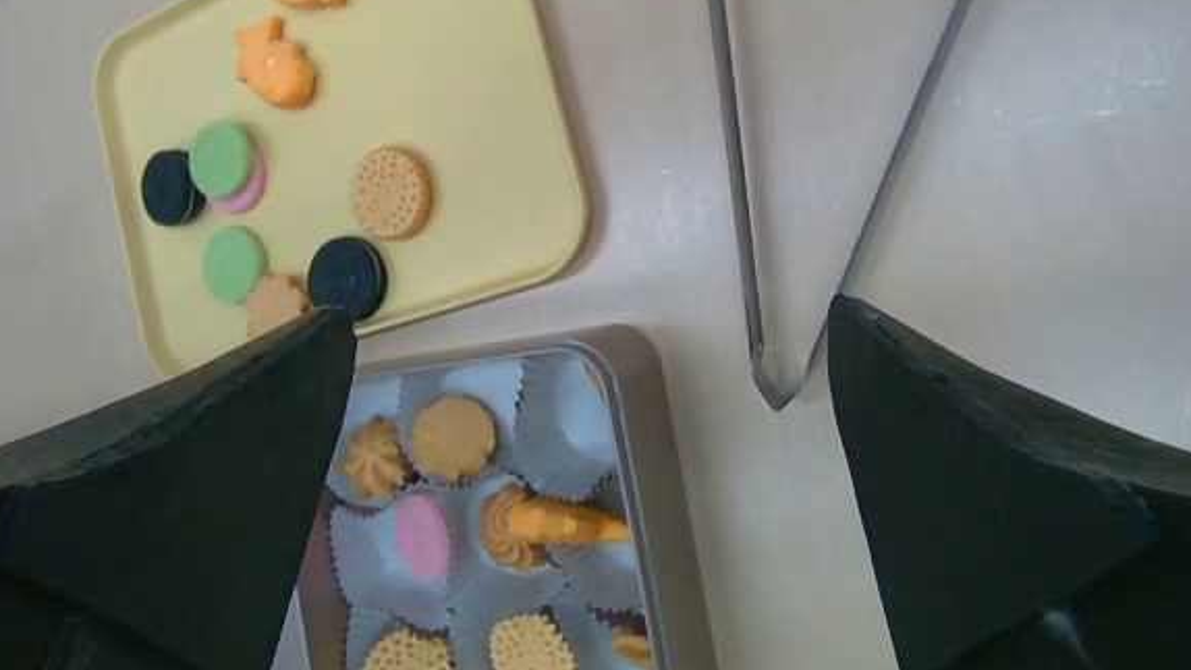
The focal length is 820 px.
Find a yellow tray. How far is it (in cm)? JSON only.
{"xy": [430, 63], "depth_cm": 42.5}
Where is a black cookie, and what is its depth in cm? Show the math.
Location: (171, 200)
Edges: (154, 153), (182, 223)
Size in the image = sqrt((182 - 154)^2 + (223 - 153)^2) = 75 px
Actual size: about 4.6 cm
Depth = focal length * actual size / size in the image = 820 * 4.6 / 75 = 50.3 cm
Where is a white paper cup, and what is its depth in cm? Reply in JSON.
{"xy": [563, 422], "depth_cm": 38.5}
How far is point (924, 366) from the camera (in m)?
0.108
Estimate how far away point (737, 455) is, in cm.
36.4
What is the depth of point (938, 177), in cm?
33.3
